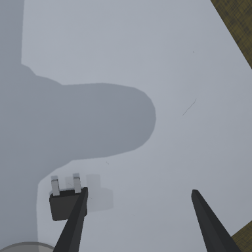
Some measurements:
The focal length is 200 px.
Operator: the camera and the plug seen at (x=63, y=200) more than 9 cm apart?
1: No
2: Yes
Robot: 2
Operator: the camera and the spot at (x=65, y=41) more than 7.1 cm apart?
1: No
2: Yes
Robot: 2
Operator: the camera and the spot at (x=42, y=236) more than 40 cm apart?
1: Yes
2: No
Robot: 2
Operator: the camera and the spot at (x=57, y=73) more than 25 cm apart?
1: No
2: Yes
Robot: 1
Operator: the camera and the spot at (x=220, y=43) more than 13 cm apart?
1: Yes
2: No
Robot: 1
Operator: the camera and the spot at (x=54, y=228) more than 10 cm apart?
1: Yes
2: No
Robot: 1
